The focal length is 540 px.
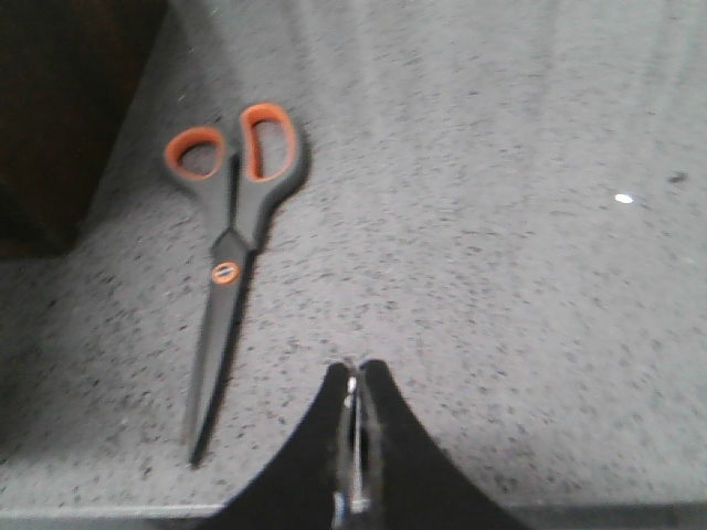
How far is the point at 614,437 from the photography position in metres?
0.185

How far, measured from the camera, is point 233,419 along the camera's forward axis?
20.6 centimetres

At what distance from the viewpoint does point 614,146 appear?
0.877ft

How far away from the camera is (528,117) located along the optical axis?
0.288 metres

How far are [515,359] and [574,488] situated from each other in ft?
0.156

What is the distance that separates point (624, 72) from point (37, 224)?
311 millimetres

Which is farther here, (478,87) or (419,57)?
(419,57)

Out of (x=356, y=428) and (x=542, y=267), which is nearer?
(x=356, y=428)

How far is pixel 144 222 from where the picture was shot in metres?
0.276

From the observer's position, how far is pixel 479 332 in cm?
21.5

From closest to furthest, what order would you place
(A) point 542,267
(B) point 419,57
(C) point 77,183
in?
(A) point 542,267 < (C) point 77,183 < (B) point 419,57

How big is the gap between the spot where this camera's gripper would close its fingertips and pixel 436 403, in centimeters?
9.1

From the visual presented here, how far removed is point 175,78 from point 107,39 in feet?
0.151

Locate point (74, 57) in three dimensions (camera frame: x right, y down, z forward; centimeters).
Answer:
(-14.6, -10.1, 28.2)

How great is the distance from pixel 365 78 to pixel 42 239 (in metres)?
0.196

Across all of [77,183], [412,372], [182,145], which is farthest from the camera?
[182,145]

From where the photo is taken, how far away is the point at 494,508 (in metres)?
0.066

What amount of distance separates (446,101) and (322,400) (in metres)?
0.246

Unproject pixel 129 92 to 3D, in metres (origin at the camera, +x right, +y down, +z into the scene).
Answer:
(-0.142, -0.101, 0.340)

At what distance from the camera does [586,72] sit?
0.305 meters

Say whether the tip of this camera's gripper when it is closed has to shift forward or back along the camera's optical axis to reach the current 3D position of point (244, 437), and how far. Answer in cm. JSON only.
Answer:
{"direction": "forward", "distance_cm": 8.4}

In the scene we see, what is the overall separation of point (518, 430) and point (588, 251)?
0.282 feet

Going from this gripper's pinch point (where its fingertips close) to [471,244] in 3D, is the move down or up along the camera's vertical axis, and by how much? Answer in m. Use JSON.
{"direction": "up", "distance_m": 0.036}

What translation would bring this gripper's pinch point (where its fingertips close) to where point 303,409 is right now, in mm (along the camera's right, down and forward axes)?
(-21, 27, 88)

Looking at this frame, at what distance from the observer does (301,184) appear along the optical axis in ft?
0.917

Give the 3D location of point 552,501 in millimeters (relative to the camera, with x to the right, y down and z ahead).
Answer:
(63, 80, 176)

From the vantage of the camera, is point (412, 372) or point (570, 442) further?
point (412, 372)
